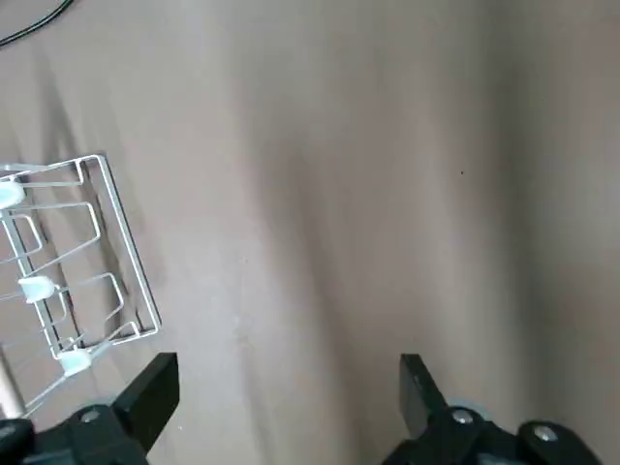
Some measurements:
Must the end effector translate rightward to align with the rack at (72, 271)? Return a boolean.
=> false
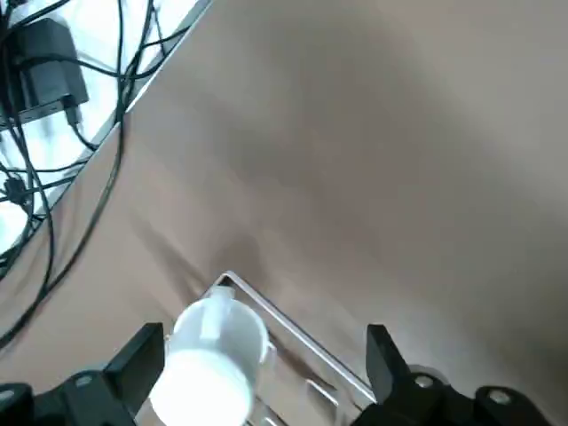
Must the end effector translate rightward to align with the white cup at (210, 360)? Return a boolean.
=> false
